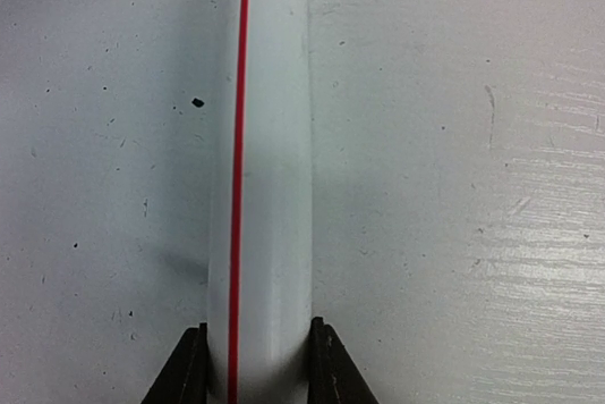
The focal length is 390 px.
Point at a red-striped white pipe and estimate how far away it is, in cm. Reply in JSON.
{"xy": [258, 302], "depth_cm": 8.3}
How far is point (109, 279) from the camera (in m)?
0.13
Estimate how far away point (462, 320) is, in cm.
8.1
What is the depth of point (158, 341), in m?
0.12
